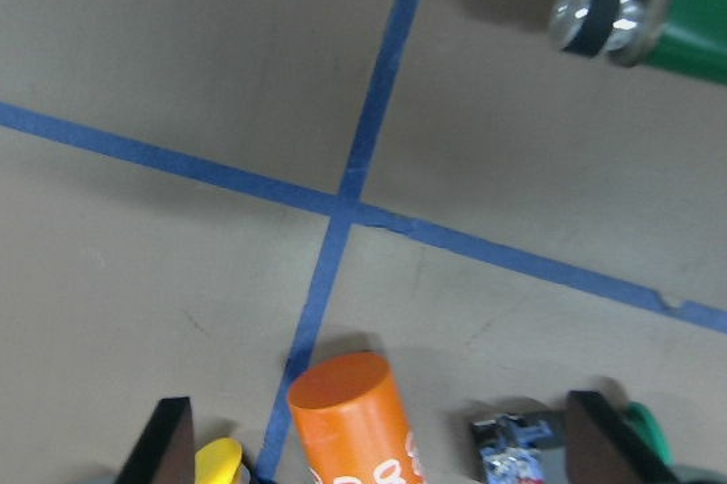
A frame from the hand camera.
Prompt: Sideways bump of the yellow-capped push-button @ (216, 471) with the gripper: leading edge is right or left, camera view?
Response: Left

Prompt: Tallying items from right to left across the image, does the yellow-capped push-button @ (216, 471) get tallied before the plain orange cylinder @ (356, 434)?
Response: No

